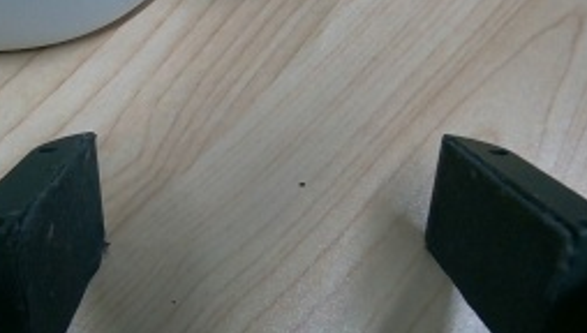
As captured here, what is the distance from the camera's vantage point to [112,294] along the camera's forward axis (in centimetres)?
9.5

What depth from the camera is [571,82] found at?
0.134 m

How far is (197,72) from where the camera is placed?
0.400 feet

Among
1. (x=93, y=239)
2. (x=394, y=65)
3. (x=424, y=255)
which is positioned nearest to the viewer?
(x=93, y=239)

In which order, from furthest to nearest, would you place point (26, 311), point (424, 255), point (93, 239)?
1. point (424, 255)
2. point (93, 239)
3. point (26, 311)

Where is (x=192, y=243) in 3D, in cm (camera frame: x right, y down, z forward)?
(-2.1, 1.6, 10.2)

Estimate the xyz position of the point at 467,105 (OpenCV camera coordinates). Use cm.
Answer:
(4.1, -1.5, 12.7)

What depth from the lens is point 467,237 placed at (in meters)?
0.084

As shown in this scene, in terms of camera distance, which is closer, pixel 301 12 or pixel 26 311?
pixel 26 311

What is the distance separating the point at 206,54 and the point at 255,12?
0.019 metres

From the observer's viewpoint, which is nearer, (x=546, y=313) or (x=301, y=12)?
(x=546, y=313)

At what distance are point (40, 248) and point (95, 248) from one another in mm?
30

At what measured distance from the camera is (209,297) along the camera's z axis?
97mm

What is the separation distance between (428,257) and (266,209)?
3.5 centimetres

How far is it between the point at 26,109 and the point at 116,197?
0.106ft

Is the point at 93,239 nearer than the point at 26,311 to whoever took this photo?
No

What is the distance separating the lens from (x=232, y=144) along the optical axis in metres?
0.114

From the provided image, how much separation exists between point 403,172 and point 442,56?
3.6 centimetres

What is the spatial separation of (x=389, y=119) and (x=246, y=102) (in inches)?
1.34

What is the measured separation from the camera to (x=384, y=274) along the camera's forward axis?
10.4 centimetres

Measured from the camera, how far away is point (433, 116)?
0.124 m

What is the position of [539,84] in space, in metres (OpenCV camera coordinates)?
(0.060, -0.020, 0.132)

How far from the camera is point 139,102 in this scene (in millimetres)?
116
